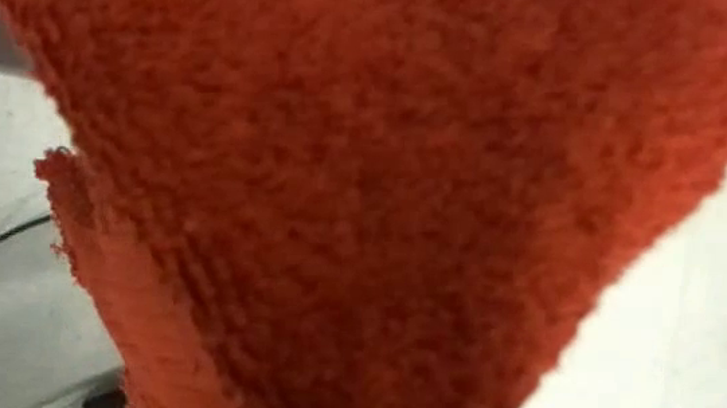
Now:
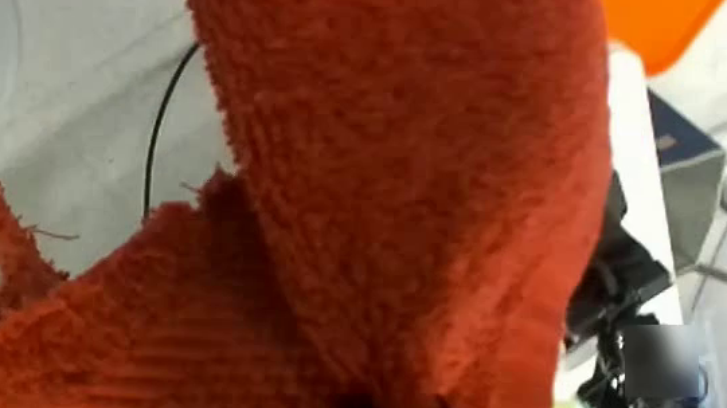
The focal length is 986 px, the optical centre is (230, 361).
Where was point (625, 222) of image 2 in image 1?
out of view
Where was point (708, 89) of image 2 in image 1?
hidden
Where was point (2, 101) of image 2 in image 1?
out of view
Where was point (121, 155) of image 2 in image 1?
out of view
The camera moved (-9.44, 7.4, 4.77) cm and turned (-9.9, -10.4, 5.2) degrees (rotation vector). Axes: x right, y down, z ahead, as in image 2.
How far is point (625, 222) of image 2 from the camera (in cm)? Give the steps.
Match in image 1: out of view, so can't triangulate
Depth by eye: about 91.8 cm
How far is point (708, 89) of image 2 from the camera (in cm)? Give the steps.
Match in image 1: hidden, so can't triangulate
Depth by eye: about 169.1 cm
